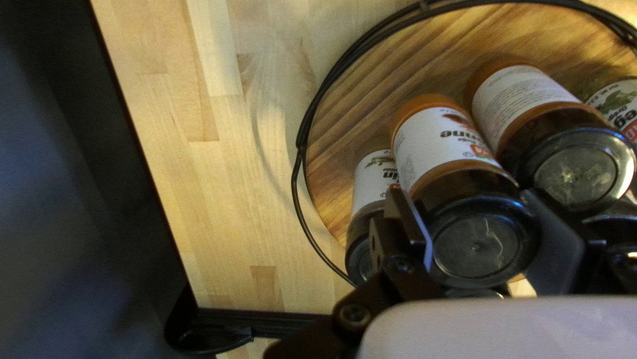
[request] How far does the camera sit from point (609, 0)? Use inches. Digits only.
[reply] 9.3
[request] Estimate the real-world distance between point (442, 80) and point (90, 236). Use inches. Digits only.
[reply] 17.1
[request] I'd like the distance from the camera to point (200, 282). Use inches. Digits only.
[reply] 16.2
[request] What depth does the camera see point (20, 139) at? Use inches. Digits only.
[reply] 15.0
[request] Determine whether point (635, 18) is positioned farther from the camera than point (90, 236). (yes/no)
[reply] no
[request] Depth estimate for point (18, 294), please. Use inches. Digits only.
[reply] 14.7
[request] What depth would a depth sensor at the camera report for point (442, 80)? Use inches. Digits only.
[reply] 9.7
